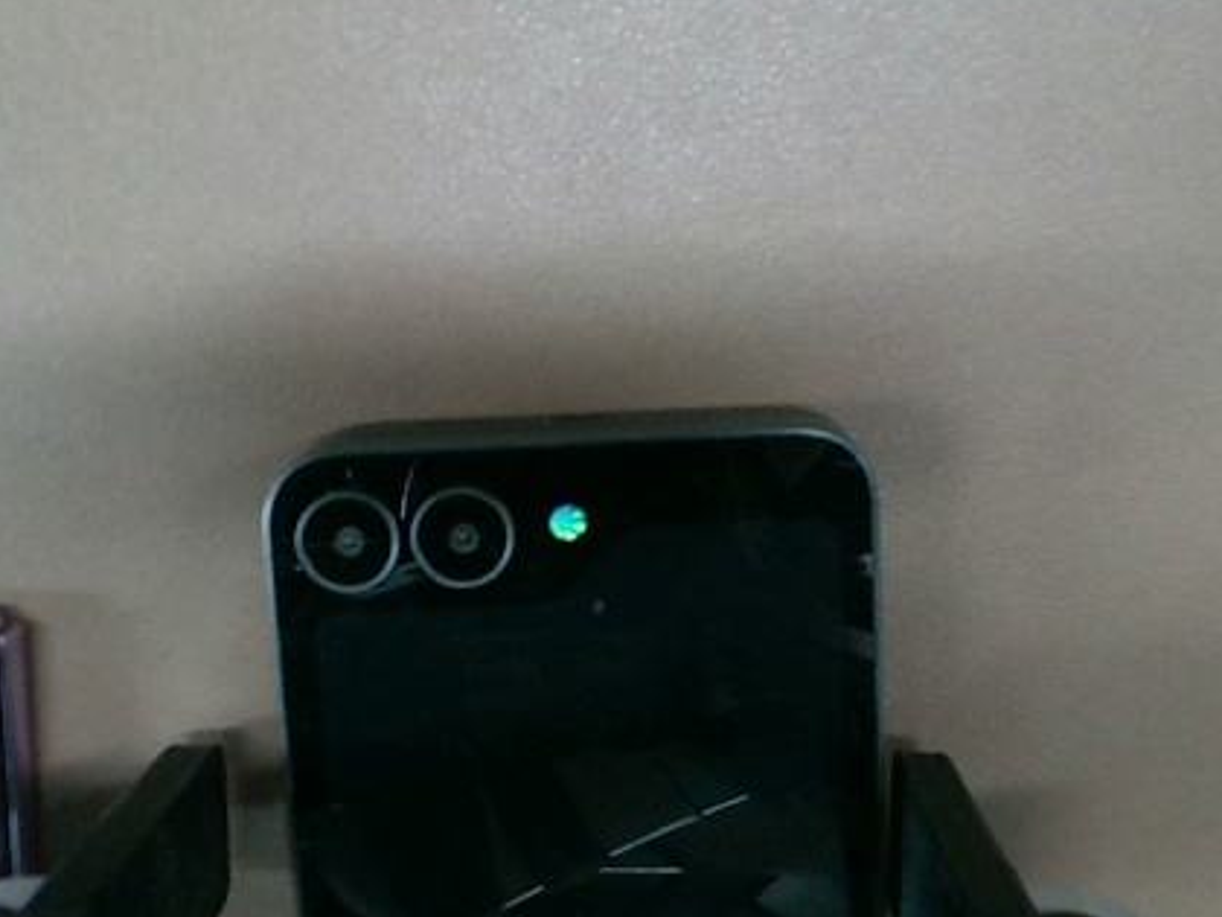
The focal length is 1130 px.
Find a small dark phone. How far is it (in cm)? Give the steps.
Location: (580, 732)
Edge pixels: (286, 738), (876, 720)
Apparent size = √((876 − 286)² + (738 − 720)²) = 590 px
True size ≈ 6.9 cm
Depth = focal length × true size / apparent size = 1130 × 6.9 / 590 = 13.2 cm
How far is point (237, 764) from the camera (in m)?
0.14
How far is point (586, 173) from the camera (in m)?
0.14
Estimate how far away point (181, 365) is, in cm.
13.8
